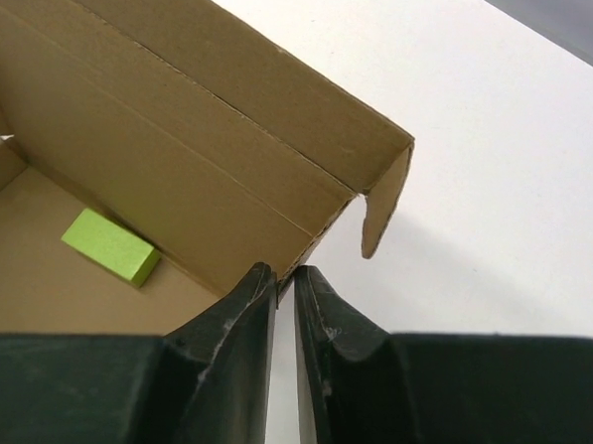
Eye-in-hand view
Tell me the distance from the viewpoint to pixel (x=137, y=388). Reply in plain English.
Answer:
Looking through the camera, pixel (x=137, y=388) is about 3.1 cm away.
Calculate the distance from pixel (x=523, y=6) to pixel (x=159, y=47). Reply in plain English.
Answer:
The straight-line distance between pixel (x=523, y=6) and pixel (x=159, y=47) is 42.0 cm.
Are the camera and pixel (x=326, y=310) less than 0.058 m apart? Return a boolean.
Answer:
False
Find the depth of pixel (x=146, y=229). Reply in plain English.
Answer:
Seen from the camera, pixel (x=146, y=229) lies at a depth of 23.7 cm.
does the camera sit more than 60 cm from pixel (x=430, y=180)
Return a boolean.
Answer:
False
